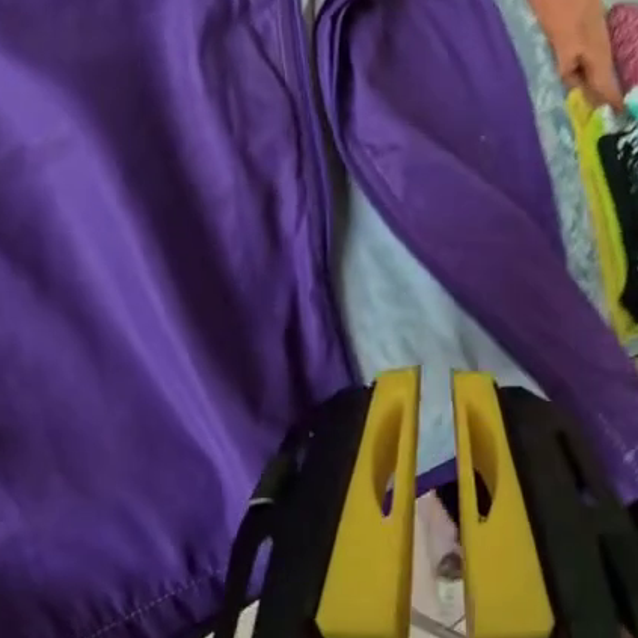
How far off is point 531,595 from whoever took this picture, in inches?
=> 2.1 inches
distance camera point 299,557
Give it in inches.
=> 2.8 inches
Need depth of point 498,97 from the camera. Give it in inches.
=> 13.9 inches
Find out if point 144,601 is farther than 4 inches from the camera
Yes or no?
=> yes
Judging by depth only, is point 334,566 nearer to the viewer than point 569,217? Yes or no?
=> yes
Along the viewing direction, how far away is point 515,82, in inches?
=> 14.6 inches
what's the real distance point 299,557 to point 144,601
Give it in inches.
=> 5.1 inches
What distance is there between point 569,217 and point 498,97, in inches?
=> 6.7 inches
